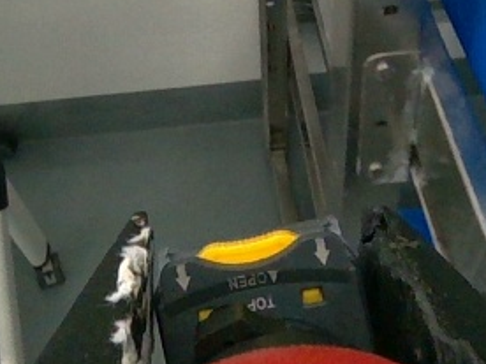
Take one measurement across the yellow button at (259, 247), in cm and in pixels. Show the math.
Physical span ≈ 1.3 cm
Edge pixels: (204, 259), (297, 240)
Span in the image = √((297 − 204)² + (259 − 240)²) = 95 px
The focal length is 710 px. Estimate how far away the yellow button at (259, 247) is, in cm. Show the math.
Depth = focal length × physical span / span in the image = 710 × 1.3 / 95 = 9.7 cm
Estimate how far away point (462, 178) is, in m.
0.43
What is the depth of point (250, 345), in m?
0.08
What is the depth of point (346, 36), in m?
0.49
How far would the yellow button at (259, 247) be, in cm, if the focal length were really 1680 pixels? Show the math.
Depth = focal length × physical span / span in the image = 1680 × 1.3 / 95 = 23.0 cm
